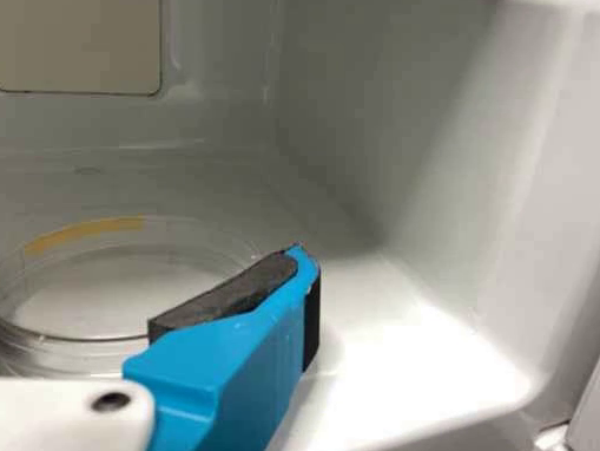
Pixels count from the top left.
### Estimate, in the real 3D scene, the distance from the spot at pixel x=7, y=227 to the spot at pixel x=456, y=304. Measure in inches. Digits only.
8.8

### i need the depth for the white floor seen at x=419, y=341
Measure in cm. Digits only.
22.0

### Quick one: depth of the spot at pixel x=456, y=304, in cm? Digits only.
23.1

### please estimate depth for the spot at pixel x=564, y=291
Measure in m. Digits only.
0.181

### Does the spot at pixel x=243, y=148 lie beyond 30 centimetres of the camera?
Yes.

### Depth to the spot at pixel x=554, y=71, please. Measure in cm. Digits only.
17.8

